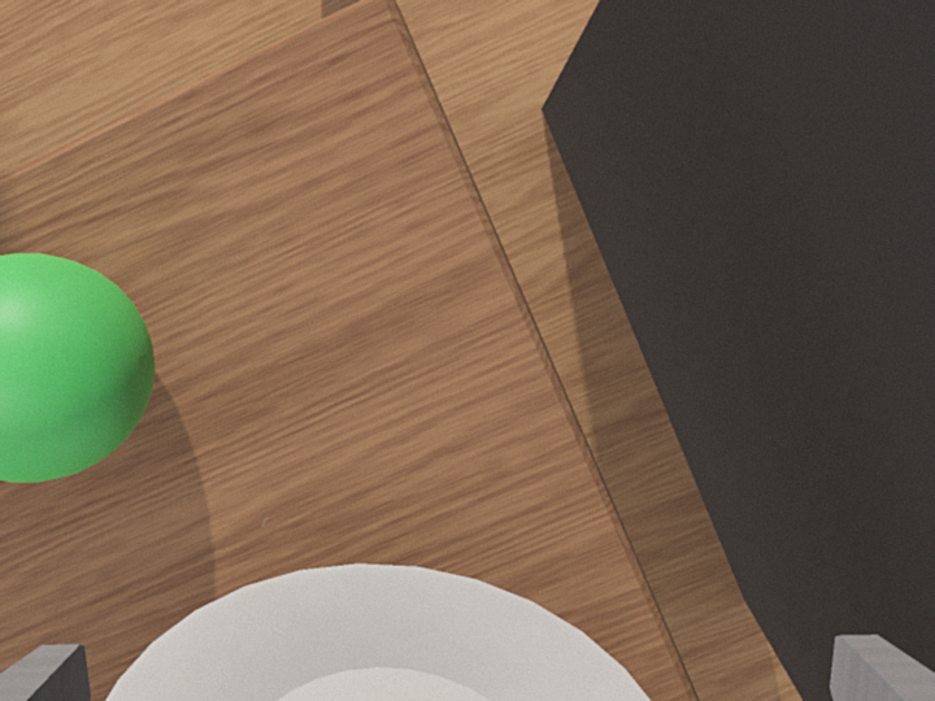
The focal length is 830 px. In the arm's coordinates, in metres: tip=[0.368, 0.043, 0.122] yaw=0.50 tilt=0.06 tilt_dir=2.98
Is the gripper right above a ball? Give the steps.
Ball: at (66, 368)
Where the gripper would land: (482, 410)
Offset right in the picture ≈ -0.092 m
Offset up in the picture ≈ 0.023 m
Picture right, in the arm's axes = (cos(yaw), sin(yaw)) = (cos(0.50), sin(0.50)) = (0.878, 0.479)
Picture up, in the arm's axes = (-sin(yaw), cos(yaw)) = (-0.479, 0.878)
Move = offset right · picture right + offset up · picture up = -0.092 · (0.878, 0.479) + 0.023 · (-0.479, 0.878) = (-0.092, -0.024) m
New position = tip + move = (0.368, 0.043) + (-0.092, -0.024) = (0.276, 0.019) m
Length of the move = √((-0.092)² + (-0.024)²) = 0.095 m
Lined up (within 0.02 m)? 0.095 ≥ 0.02, so no
